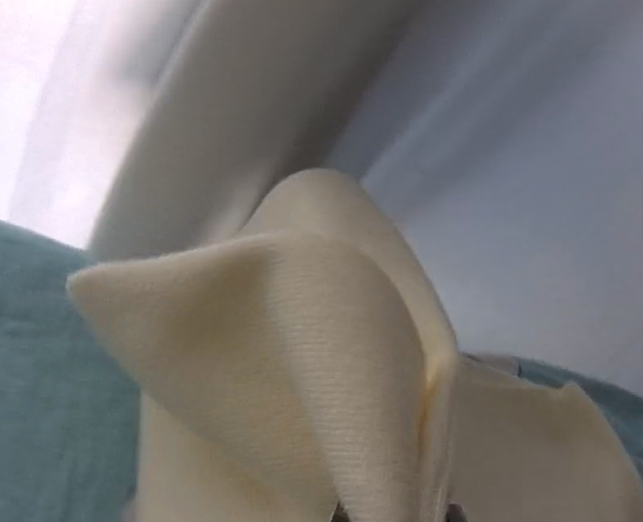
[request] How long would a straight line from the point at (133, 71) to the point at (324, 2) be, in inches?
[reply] approx 4.2 in
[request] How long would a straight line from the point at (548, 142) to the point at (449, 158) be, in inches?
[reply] approx 2.7 in
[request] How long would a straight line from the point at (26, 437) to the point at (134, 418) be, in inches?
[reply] approx 2.1 in
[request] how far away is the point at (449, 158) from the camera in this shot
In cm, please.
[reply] The point at (449, 158) sits about 39.5 cm away.
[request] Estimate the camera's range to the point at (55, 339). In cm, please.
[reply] Roughly 27.5 cm.
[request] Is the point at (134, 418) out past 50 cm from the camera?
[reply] no
